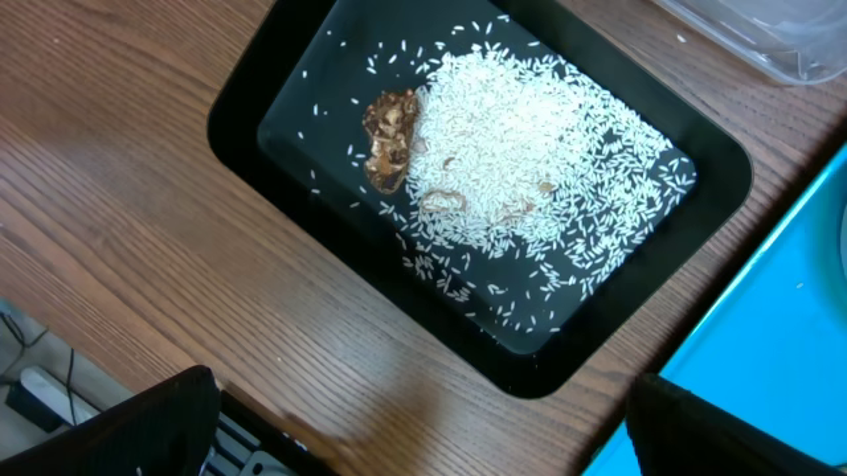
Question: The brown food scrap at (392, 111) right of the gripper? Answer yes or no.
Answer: No.

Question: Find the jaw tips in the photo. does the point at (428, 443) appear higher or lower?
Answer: Lower.

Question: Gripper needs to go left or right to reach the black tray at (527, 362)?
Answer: right

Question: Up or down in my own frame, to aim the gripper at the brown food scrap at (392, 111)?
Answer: up

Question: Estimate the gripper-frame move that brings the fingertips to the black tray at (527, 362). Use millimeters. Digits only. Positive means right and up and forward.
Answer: [69, -129, 152]

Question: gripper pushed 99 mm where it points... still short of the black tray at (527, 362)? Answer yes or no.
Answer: Yes.

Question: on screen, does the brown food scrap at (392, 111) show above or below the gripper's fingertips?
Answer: Above.

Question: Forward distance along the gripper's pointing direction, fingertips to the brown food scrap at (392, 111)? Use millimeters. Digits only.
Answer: 190

